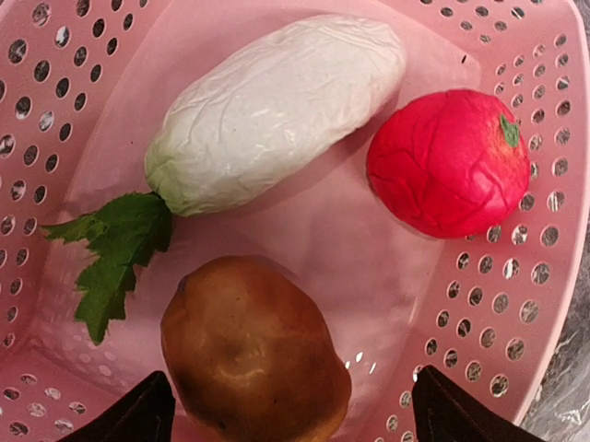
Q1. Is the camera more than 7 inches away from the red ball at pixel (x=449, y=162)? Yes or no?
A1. no

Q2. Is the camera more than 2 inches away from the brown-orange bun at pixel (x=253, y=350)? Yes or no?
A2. yes

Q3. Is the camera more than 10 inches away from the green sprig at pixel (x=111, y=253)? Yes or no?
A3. no

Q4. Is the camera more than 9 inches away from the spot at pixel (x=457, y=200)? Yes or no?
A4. no

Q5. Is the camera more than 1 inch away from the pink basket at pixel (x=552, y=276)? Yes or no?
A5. yes

